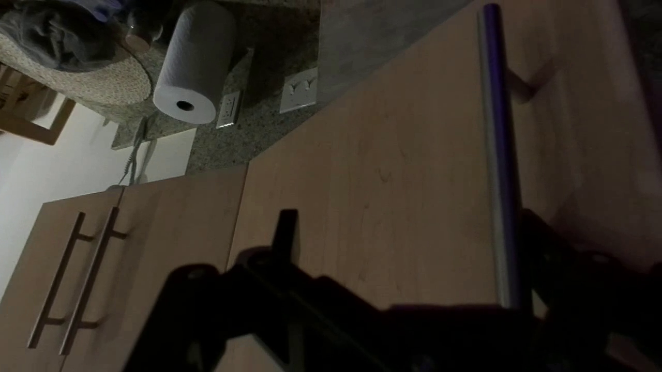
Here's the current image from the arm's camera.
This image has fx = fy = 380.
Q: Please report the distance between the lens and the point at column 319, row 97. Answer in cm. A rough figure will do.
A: 86 centimetres.
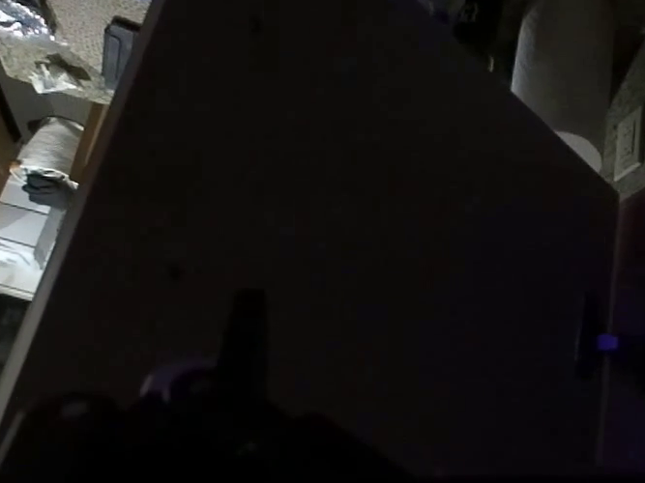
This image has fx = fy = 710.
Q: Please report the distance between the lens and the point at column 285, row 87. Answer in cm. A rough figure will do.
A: 35 centimetres.
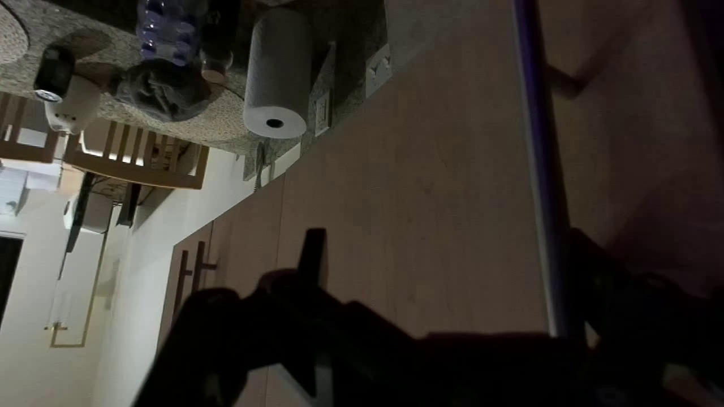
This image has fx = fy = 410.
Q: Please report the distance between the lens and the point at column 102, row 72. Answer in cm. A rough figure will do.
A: 109 centimetres.
